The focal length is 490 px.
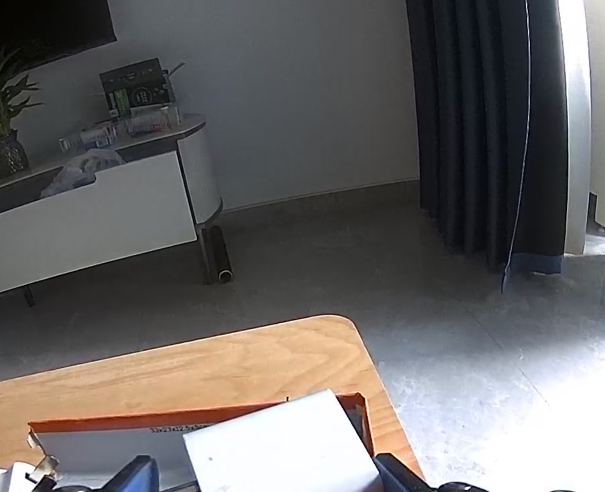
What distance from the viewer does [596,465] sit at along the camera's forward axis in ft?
2.08

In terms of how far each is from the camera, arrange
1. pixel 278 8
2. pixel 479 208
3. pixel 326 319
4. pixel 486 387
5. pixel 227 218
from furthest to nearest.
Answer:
pixel 227 218 > pixel 278 8 > pixel 479 208 > pixel 486 387 > pixel 326 319

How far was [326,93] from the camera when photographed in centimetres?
147.3

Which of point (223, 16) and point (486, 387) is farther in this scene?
point (223, 16)

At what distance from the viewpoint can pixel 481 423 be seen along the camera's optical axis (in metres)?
0.76

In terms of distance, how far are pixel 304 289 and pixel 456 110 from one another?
0.60 meters

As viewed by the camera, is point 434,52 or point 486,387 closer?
point 486,387

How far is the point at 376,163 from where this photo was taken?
5.230 feet

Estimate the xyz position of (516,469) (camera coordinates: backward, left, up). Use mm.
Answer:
(-660, -340, -327)

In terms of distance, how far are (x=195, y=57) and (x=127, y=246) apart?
61.2 centimetres

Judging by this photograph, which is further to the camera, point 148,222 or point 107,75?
point 107,75

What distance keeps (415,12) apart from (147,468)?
1.42 meters

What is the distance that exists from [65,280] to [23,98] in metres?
0.59

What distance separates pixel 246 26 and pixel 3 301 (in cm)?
112.7

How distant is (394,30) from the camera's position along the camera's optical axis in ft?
4.61

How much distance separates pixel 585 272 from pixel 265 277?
2.813 ft

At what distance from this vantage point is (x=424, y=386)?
0.86 meters

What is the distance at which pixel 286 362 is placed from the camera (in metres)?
0.38

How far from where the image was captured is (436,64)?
49.59 inches

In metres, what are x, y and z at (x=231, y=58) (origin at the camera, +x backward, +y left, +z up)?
(-1.379, 0.197, 0.557)

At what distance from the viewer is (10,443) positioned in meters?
0.32

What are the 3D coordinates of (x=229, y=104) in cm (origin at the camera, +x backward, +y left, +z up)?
(-143.6, 20.8, 42.8)

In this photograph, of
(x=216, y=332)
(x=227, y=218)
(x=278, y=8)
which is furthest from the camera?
(x=227, y=218)
